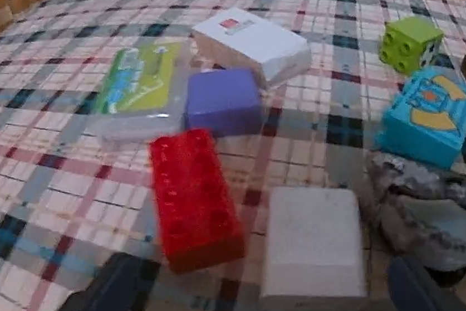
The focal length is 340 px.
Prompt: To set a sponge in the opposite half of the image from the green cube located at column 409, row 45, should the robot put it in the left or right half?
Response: left

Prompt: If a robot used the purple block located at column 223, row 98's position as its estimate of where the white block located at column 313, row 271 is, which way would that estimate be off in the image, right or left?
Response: left

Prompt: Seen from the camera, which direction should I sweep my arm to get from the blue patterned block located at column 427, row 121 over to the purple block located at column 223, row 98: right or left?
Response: left

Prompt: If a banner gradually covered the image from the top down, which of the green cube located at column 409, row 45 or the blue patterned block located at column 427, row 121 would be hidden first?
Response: the green cube

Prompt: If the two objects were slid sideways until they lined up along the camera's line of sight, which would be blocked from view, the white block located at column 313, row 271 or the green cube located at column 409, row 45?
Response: the green cube

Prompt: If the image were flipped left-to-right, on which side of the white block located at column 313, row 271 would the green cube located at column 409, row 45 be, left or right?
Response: left

